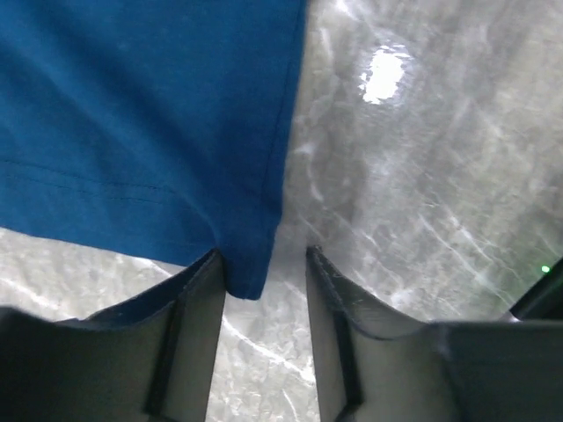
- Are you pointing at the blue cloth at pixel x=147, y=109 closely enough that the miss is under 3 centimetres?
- No
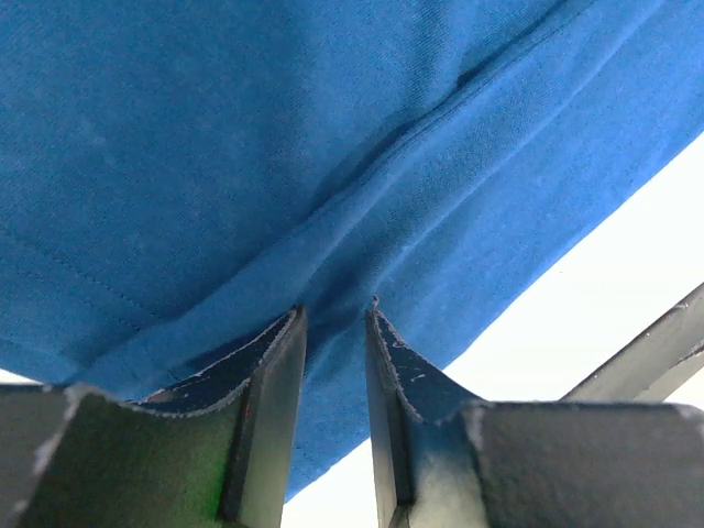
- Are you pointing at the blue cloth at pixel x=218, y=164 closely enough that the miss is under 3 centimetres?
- No
